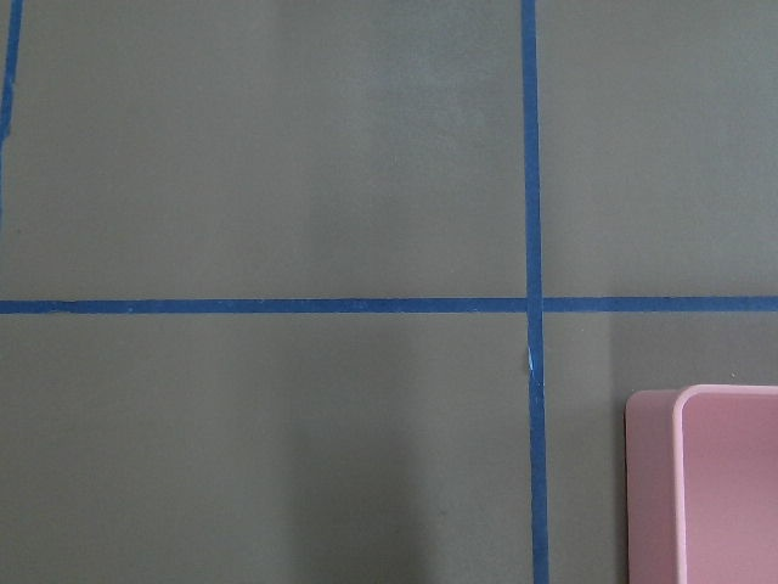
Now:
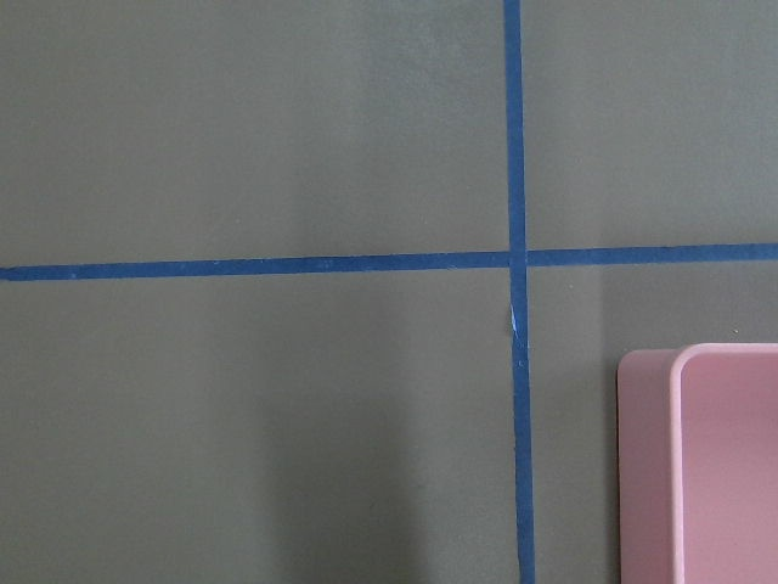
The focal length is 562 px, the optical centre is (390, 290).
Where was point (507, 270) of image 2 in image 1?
[525, 315]
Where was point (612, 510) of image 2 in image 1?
[620, 539]
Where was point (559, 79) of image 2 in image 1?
[572, 146]
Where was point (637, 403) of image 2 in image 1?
[643, 438]
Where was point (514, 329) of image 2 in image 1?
[531, 368]
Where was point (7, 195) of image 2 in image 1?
[73, 236]
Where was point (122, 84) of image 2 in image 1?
[181, 141]
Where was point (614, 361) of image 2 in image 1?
[622, 400]
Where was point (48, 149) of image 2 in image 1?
[112, 196]
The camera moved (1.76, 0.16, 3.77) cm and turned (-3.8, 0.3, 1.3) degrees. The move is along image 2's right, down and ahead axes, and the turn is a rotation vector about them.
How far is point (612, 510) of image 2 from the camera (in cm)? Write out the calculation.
Same point in image 1: (620, 539)
Lens distortion: small
Without the rotation = (620, 539) rotated by (3.8, -0.3, -1.3) degrees = (616, 490)
Shift in y = 490 - 510 = -20 px
Pixels from centre = 490 - 290 = 200 px
Depth = (focal length * move down - pixels from centre * move ahead) / shift = (562 * 0.16 - 200 * 3.77) / (-20) = (89.92 - 754) / (-20) = -664.08 / (-20) = 33.2 cm
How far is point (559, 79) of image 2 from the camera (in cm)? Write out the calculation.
Same point in image 1: (572, 146)
Lens distortion: small
Without the rotation = (572, 146) rotated by (3.8, -0.3, -1.3) degrees = (569, 102)
Shift in y = 102 - 79 = 23 px
Pixels from centre = 102 - 290 = -188 px
Depth = (focal length * move down - pixels from centre * move ahead) / shift = (562 * 0.16 - (-188) * 3.77) / 23 = (89.92 - (-708.76)) / 23 = 798.68 / 23 = 34.7 cm
